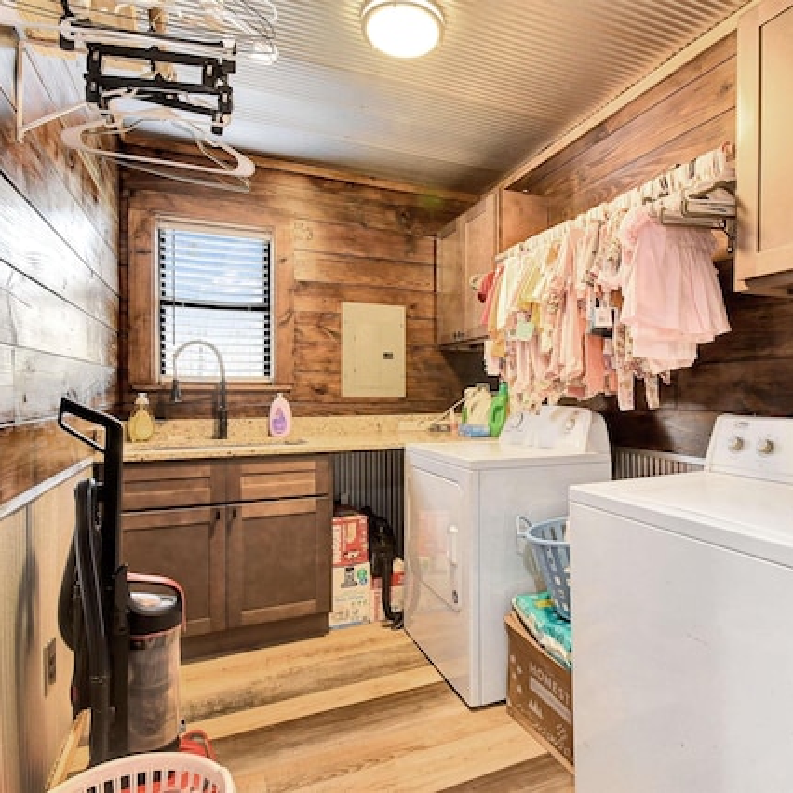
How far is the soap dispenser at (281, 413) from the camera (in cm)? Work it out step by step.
Edges: (279, 392), (279, 439)
Real size ~ 26.1 cm
Size in the image = 439 - 392 = 47 px
Focal length ~ 540 px
Depth = focal length * real size / size in the image = 540 * 26.1 / 47 = 299.9 cm
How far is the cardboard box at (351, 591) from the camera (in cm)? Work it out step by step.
Edges: (352, 564), (352, 626)
Real size ~ 30.6 cm
Size in the image = 626 - 564 = 62 px
Depth = focal length * real size / size in the image = 540 * 30.6 / 62 = 266.5 cm
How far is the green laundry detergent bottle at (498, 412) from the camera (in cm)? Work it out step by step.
Edges: (504, 382), (494, 437)
Real size ~ 29.5 cm
Size in the image = sqrt((504 - 494)**2 + (437 - 382)**2) = 56 px
Depth = focal length * real size / size in the image = 540 * 29.5 / 56 = 284.5 cm
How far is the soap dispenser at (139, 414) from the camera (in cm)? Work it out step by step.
Edges: (141, 392), (141, 443)
Real size ~ 25.2 cm
Size in the image = 443 - 392 = 51 px
Depth = focal length * real size / size in the image = 540 * 25.2 / 51 = 266.8 cm
